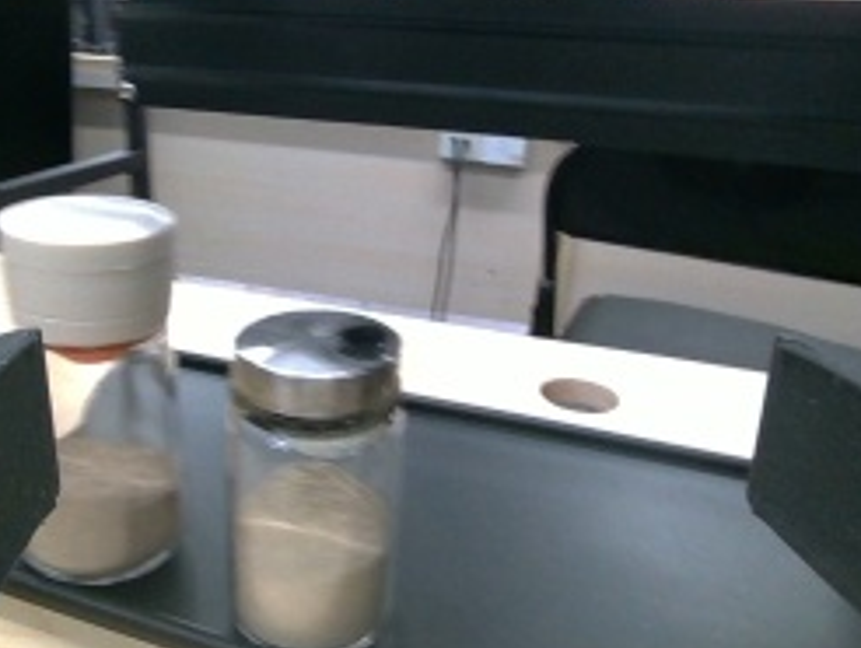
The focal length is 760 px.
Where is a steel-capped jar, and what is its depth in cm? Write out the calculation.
Location: (316, 481)
Opposite edges: (232, 485), (400, 485)
Size in the image = 400 − 232 = 168 px
Real size ≈ 5.4 cm
Depth = focal length × real size / size in the image = 760 × 5.4 / 168 = 24.4 cm
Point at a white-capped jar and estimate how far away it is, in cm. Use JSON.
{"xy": [89, 404], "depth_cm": 25.6}
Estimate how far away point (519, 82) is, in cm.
35.2
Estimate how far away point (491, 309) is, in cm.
173.9
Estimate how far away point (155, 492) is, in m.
0.28
